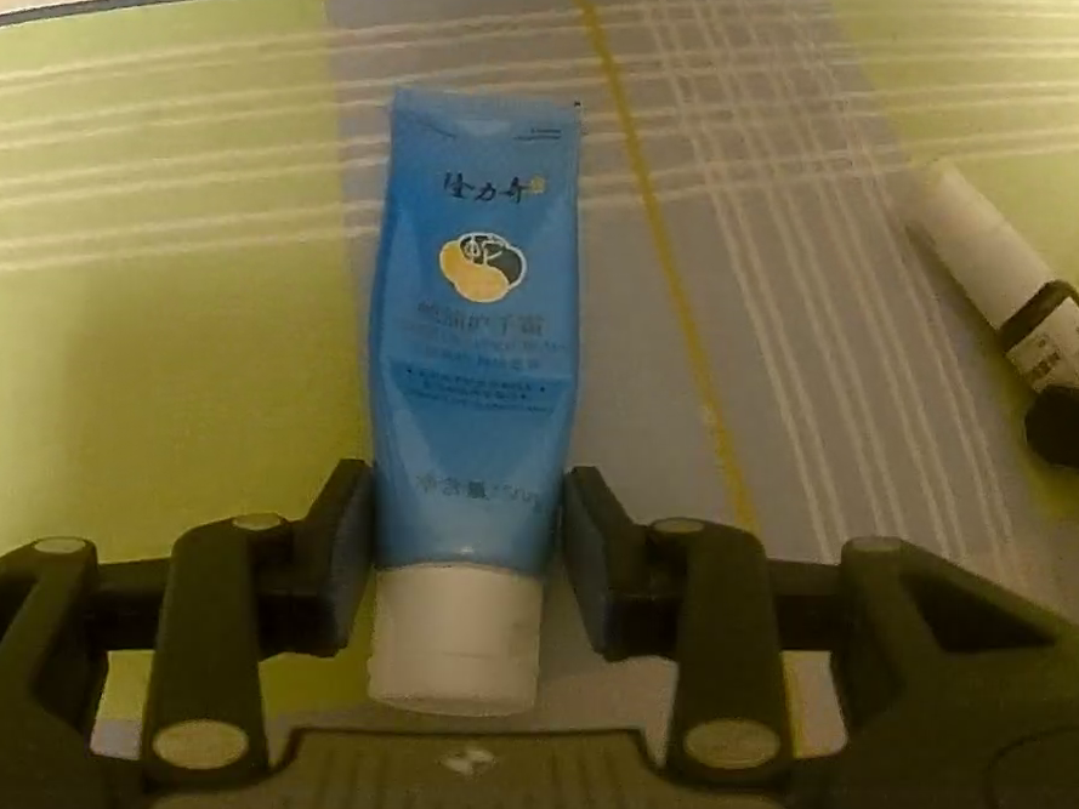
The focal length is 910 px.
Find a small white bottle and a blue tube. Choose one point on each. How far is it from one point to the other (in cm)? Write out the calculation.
Small white bottle: at (1048, 331), depth ~ 17.4 cm
Blue tube: at (475, 292), depth ~ 16.4 cm
Offset in the image plane ~ 12.9 cm
Depth offset = 17.4 - 16.4 = 1.0 cm
Distance = sqrt(offset in the image plane**2 + depth offset**2) = sqrt(12.9**2 + 1.0**2) = 12.9 cm
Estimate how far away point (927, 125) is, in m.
0.227
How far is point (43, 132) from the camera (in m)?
0.205
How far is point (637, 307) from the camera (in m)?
0.196
